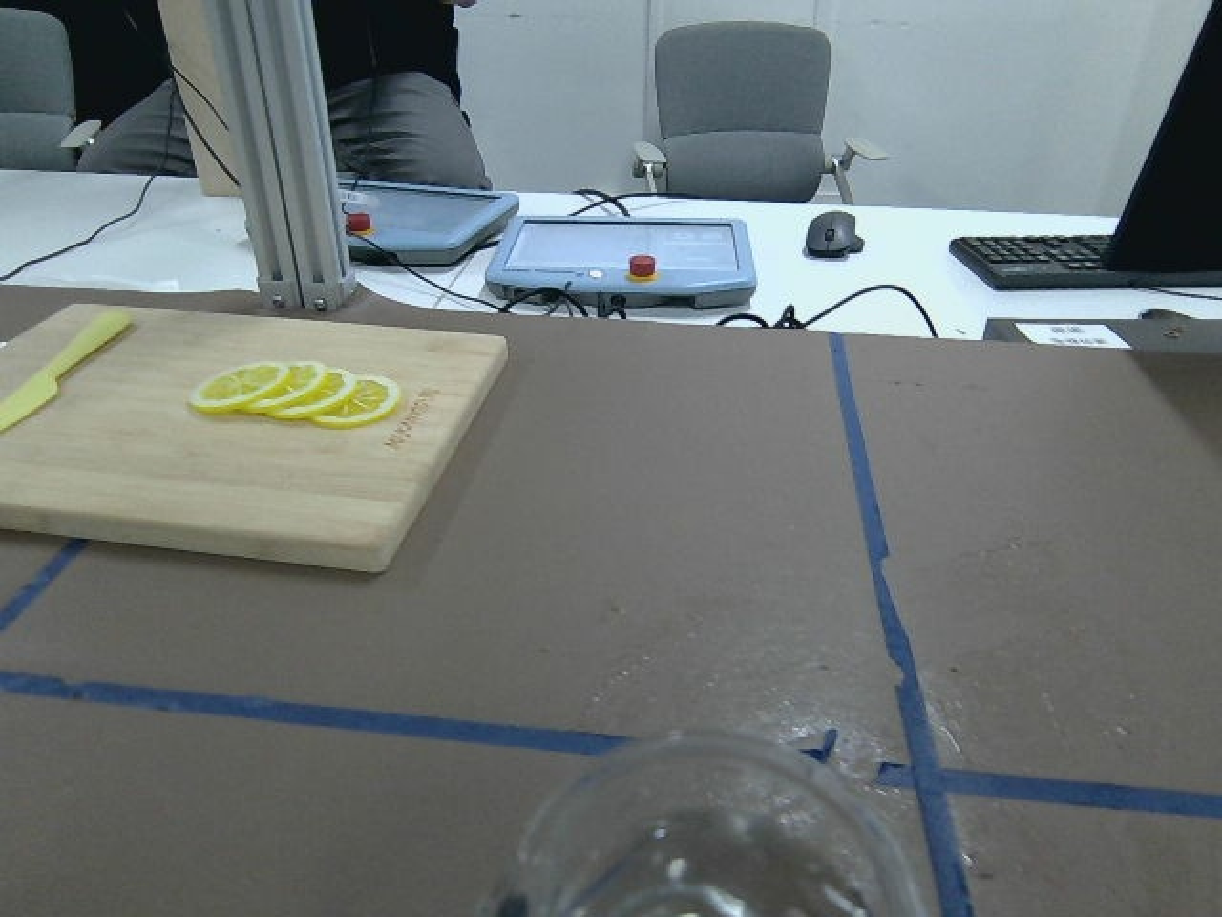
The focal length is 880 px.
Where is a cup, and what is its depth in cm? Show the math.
Pixel: (684, 822)
Edge pixels: (529, 824), (881, 824)
Size in the image = 881 - 529 = 352 px
Physical size ~ 12.3 cm
Distance from the camera = focal length * physical size / size in the image = 880 * 12.3 / 352 = 30.8 cm
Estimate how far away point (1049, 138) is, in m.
2.351
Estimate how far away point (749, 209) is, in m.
1.270
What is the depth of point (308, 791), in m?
0.320
